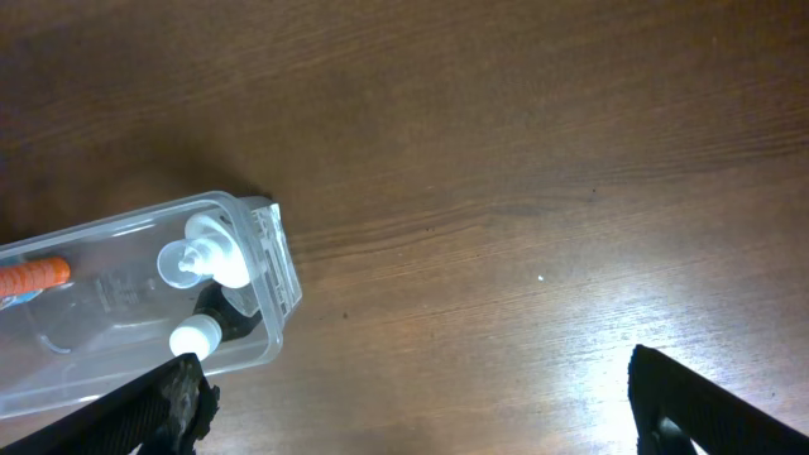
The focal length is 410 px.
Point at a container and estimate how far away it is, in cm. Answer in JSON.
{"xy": [85, 335], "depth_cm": 42.6}
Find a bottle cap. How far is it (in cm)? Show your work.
Location: (195, 339)
Endpoints: (182, 322), (209, 354)
Span in pixels = sqrt((209 - 182)^2 + (354 - 322)^2) = 42 px
Real span: about 3.0 cm
Distance = focal length * real span / span in pixels = 410 * 3.0 / 42 = 29.3 cm
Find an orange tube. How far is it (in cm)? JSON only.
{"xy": [27, 277], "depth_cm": 36.8}
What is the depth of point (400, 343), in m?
0.40
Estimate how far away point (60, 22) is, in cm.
37.7
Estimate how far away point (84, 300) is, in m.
0.42
